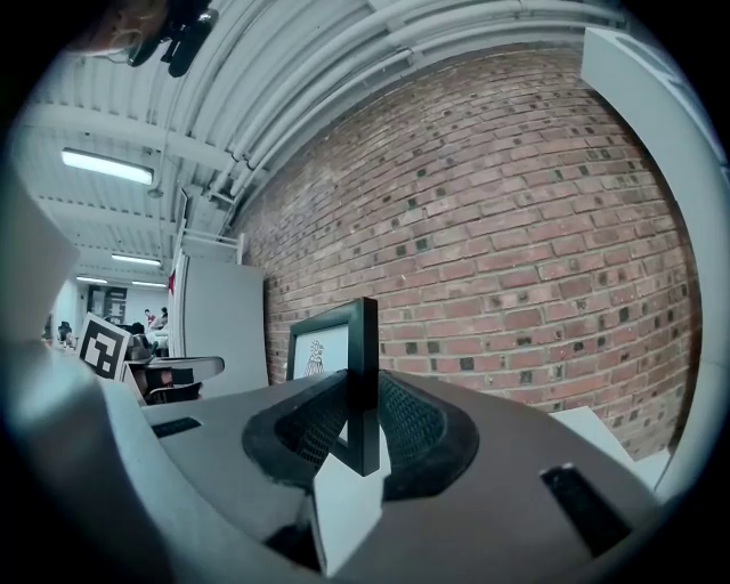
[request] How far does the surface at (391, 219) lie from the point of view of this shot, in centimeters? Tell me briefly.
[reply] Measured from the camera, the surface at (391, 219) is 64.5cm away.
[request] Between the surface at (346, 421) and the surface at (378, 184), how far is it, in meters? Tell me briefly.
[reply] Taking depth into account, the surface at (378, 184) and the surface at (346, 421) are 0.813m apart.
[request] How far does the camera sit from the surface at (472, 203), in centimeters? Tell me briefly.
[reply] Looking through the camera, the surface at (472, 203) is about 47.8cm away.
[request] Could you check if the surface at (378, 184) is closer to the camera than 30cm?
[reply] nope
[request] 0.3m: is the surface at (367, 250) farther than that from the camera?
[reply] yep
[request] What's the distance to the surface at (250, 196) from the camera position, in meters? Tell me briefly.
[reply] The range from the camera to the surface at (250, 196) is 1.691m.
